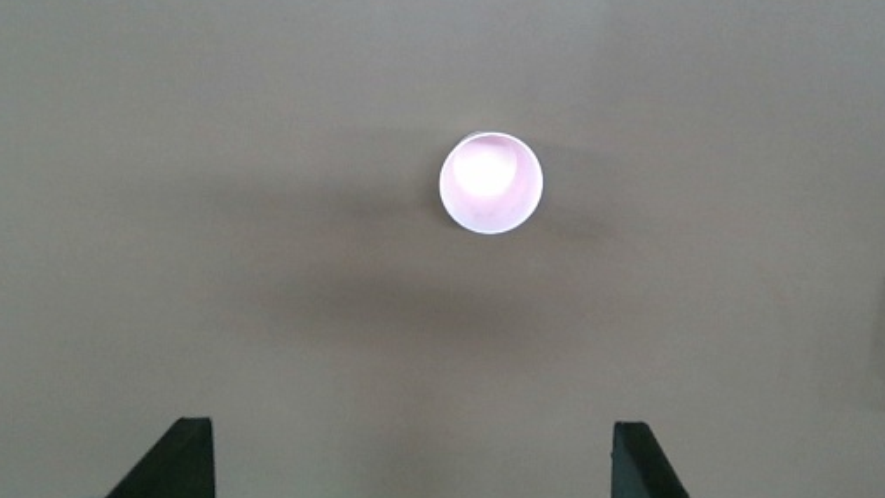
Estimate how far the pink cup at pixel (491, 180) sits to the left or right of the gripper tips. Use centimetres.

Right: 3.7 centimetres

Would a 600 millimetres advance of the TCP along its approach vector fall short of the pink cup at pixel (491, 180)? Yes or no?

No

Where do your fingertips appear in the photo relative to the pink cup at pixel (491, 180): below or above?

Below

